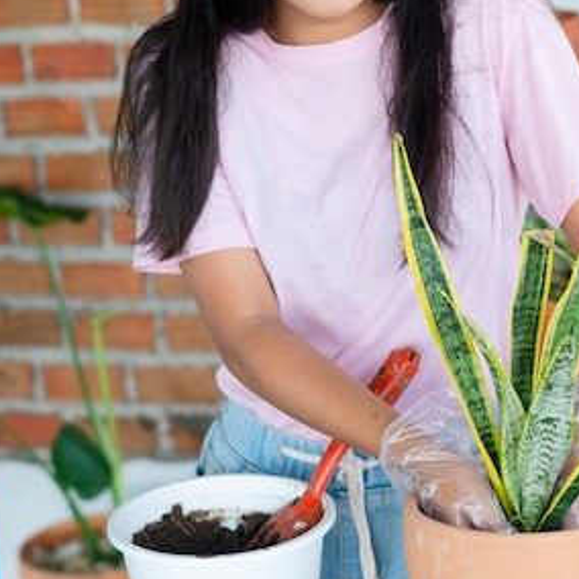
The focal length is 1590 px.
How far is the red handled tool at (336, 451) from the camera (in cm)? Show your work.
Opposite edges: (416, 349), (270, 544)
True size across the line of sight ≈ 18.2 cm
Size in the image = √((416 - 270)² + (544 - 349)²) = 244 px
Distance from the camera = focal length · true size / size in the image = 1590 · 18.2 / 244 = 118.6 cm
